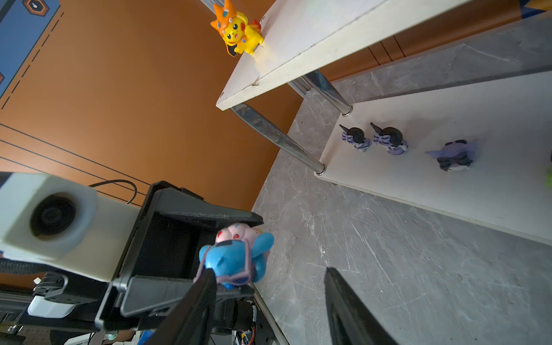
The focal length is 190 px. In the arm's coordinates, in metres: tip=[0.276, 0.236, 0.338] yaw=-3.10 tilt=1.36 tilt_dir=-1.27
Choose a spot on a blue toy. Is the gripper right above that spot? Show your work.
Blue toy: pixel (236, 260)
Where the gripper would land: (465, 339)
Error right in the image ≈ -0.016 m
Error up in the image ≈ 0.010 m
Image right, in the arm's axes = (cos(yaw), sin(yaw)) = (cos(-3.10), sin(-3.10)) = (-0.999, -0.042)
Image up, in the arm's axes = (-sin(yaw), cos(yaw)) = (0.042, -0.999)
Move = error right · image right + error up · image up = -0.016 · (-0.999, -0.042) + 0.010 · (0.042, -0.999) = (0.016, -0.009) m
Target = tip + move = (0.276, 0.236) + (0.016, -0.009) = (0.292, 0.227) m
Length of the move = √(0.016² + (-0.009)²) = 0.018 m
Lined up (within 0.02 m)? 0.018 < 0.02, so yes
